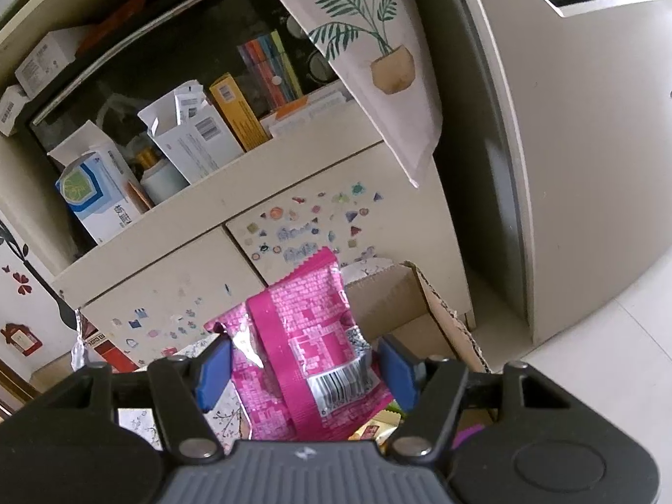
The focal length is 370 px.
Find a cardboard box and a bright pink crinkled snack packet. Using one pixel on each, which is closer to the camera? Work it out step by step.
Cardboard box: pixel (55, 51), depth: about 35.2 cm
Bright pink crinkled snack packet: pixel (304, 377), depth: about 12.8 cm
Compare the depths: 12.8 < 35.2
Closer to the camera: bright pink crinkled snack packet
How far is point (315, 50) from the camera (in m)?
0.412
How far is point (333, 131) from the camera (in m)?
0.391
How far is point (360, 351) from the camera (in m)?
0.131
